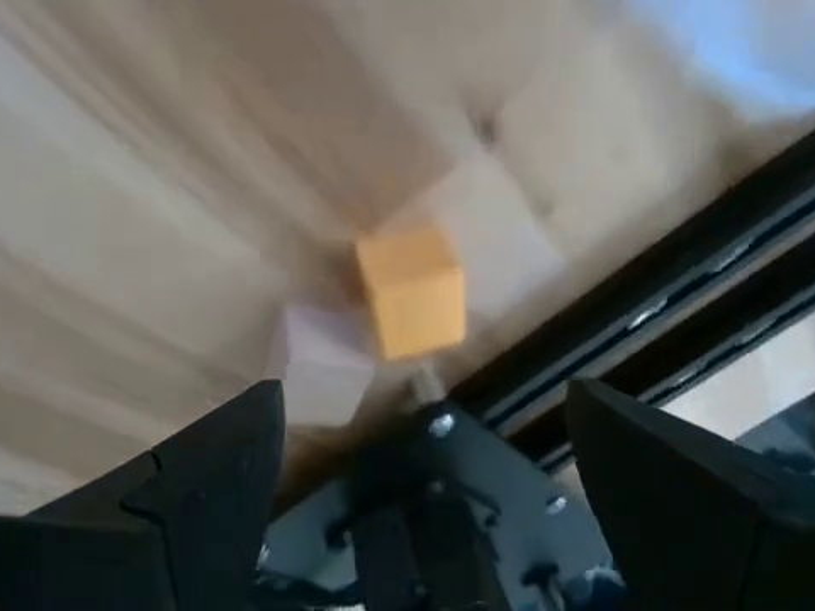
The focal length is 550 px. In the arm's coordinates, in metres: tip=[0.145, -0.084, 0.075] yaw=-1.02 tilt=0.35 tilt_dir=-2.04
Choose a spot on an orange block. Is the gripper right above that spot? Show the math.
Orange block: at (411, 272)
Where the gripper would land: (358, 197)
Offset right in the image ≈ 0.013 m
Offset up in the image ≈ -0.016 m
Image right, in the arm's axes = (cos(yaw), sin(yaw)) = (cos(-1.02), sin(-1.02)) = (0.523, -0.852)
Image up, in the arm's axes = (-sin(yaw), cos(yaw)) = (0.852, 0.523)
Move = offset right × image right + offset up × image up = 0.013 × (0.523, -0.852) + (-0.016) × (0.852, 0.523) = (-0.007, -0.019) m
New position = tip + move = (0.145, -0.084) + (-0.007, -0.019) = (0.138, -0.103) m
Distance to move = √((-0.007)² + (-0.019)²) = 0.02025 m
Lined up (within 0.02 m)? 0.02025 ≥ 0.02, so no
